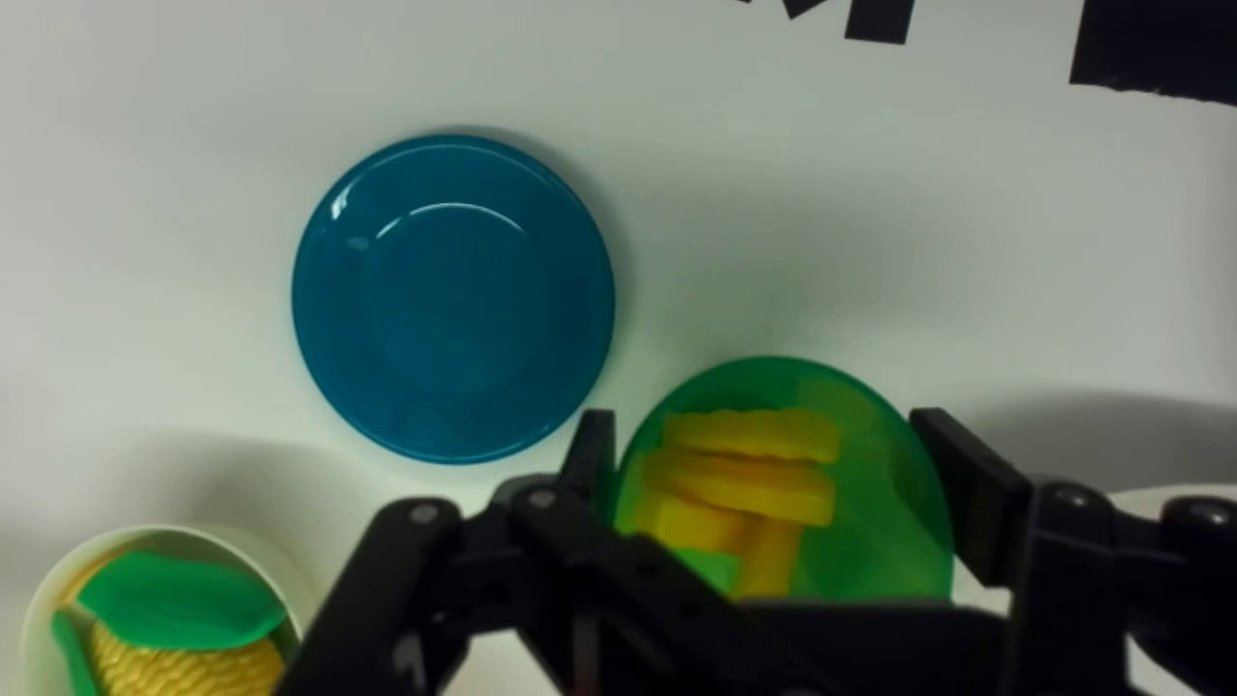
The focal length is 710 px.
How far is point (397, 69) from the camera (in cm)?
21.2
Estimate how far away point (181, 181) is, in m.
0.219
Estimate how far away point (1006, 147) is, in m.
0.207
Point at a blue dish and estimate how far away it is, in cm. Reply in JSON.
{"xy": [455, 300], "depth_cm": 21.6}
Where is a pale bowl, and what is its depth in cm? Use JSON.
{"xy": [253, 552], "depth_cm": 20.7}
